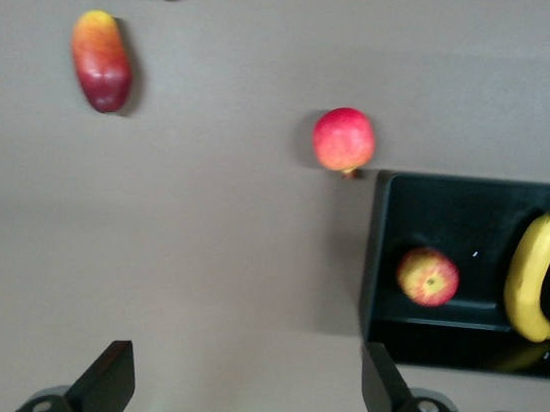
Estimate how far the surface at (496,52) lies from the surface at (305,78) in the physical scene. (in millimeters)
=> 239
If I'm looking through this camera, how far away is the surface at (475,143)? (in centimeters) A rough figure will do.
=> 51
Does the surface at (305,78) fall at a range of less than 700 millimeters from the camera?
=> Yes.
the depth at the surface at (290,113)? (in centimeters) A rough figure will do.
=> 52
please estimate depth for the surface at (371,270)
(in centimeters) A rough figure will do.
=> 48
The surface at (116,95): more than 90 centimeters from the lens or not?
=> No.
